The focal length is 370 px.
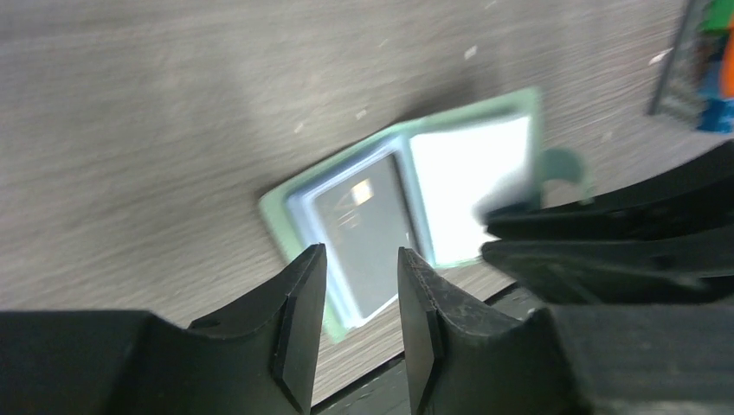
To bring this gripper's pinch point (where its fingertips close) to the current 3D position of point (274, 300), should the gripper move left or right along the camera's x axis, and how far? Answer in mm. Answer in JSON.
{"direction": "left", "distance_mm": 19}

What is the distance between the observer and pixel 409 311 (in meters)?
0.104

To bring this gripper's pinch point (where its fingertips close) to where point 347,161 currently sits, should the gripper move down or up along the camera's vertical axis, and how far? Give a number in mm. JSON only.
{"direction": "up", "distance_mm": 43}

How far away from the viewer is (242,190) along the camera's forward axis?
0.570 ft

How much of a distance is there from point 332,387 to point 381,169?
14.9 centimetres

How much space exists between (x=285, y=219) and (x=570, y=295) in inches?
6.18

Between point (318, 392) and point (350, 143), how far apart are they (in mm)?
159

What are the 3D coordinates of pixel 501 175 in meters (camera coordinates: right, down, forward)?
(0.077, -0.019, 0.213)

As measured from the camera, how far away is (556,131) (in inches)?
11.26

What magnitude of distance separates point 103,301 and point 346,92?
0.143 metres

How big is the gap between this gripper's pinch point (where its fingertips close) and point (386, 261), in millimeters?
70

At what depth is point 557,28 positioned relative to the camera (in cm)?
25.2

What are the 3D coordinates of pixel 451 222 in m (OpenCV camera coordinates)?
(0.051, 0.009, 0.227)

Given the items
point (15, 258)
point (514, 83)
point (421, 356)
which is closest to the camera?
point (421, 356)

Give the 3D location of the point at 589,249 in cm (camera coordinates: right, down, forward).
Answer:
(10.8, 2.0, 18.0)

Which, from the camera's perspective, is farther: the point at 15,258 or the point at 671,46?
the point at 671,46

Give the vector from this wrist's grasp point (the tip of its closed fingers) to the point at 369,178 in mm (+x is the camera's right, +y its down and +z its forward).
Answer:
(4, -34, 45)

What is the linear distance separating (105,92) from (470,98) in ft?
0.613

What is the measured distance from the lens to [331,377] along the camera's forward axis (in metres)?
0.241

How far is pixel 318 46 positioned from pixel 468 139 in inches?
3.54

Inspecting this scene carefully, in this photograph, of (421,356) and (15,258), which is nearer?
(421,356)

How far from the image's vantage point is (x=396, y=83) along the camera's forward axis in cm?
19.9

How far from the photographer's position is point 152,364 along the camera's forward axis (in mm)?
35

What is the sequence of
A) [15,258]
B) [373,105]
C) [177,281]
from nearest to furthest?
[15,258], [177,281], [373,105]

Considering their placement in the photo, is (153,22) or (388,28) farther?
(388,28)

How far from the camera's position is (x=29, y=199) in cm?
13.4

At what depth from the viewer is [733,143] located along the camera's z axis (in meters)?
0.169
